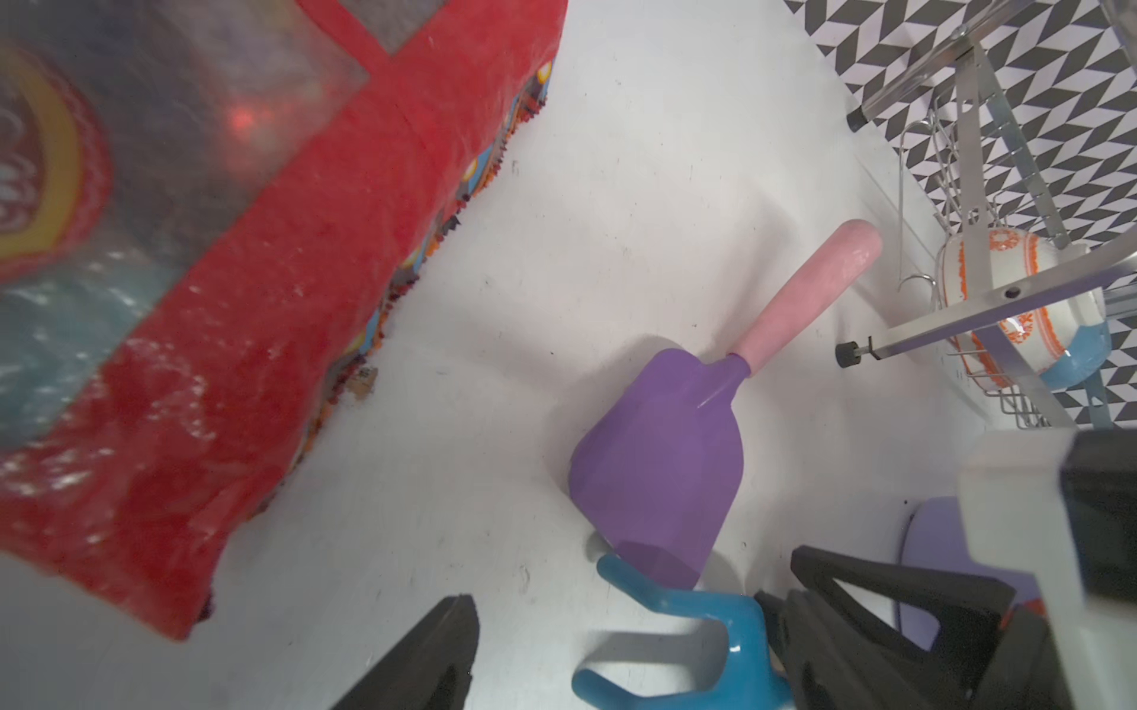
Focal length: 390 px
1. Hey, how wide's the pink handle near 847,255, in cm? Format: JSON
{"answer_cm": 2.2}
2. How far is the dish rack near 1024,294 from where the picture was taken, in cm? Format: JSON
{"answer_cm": 20.4}
